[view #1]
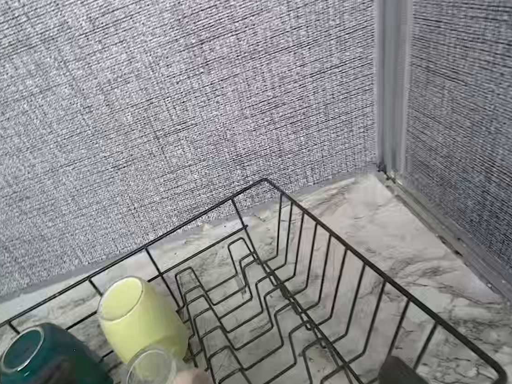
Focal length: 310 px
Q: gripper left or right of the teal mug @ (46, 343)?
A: right
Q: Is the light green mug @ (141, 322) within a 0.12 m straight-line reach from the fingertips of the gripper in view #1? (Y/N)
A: N.
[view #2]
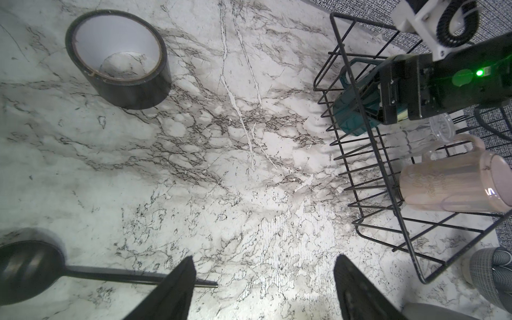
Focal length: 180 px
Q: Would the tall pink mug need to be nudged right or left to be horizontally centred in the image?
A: left
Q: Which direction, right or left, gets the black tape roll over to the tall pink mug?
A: right
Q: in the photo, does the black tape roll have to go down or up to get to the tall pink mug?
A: down
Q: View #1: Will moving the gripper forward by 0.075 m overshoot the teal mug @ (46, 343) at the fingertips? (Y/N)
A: N.
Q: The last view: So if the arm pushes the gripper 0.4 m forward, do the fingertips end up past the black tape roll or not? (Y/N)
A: Y.
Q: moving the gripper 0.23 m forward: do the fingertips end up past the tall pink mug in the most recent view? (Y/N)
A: Y.
